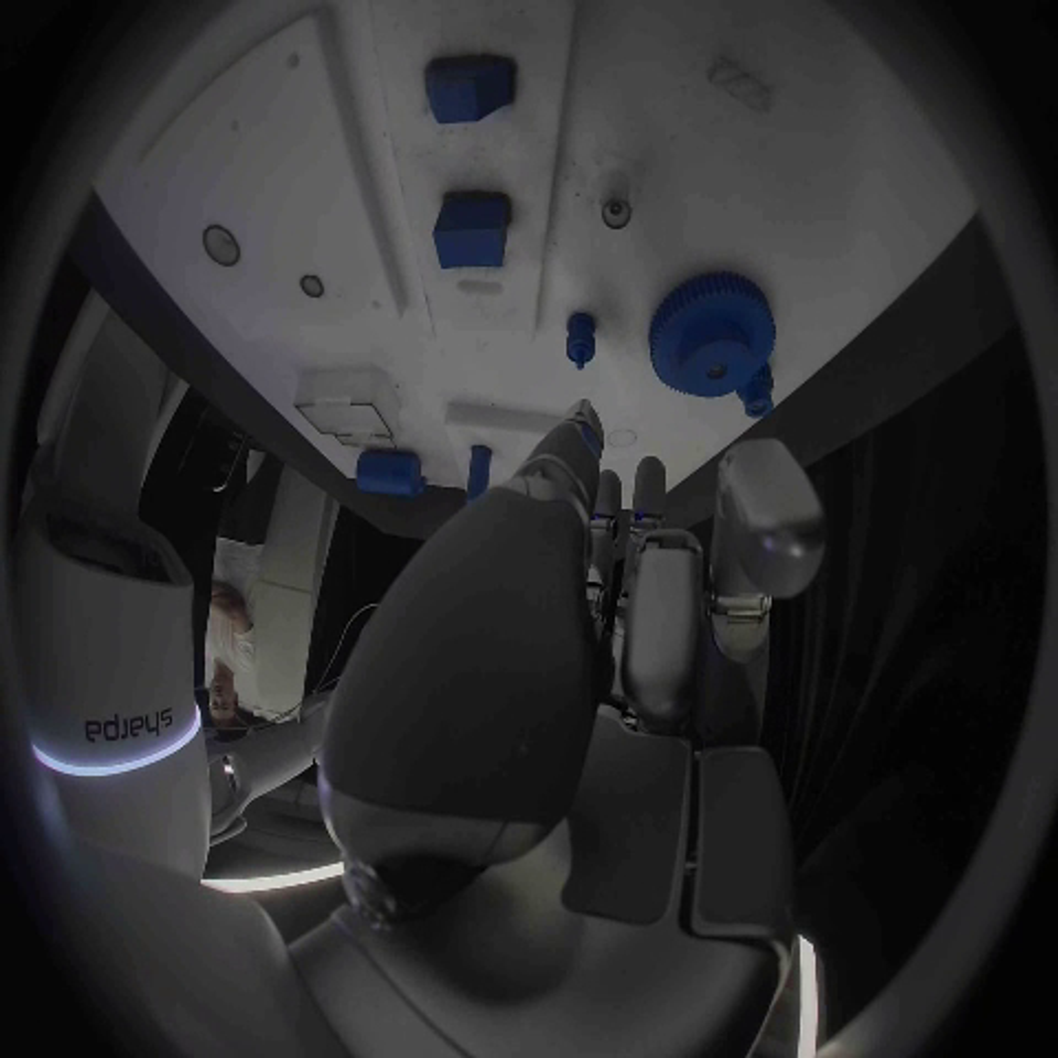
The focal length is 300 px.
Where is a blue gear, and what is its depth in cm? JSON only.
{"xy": [710, 331], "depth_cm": 10.2}
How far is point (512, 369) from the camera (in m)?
0.164
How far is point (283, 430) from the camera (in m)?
0.245
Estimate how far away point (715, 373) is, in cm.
11.7
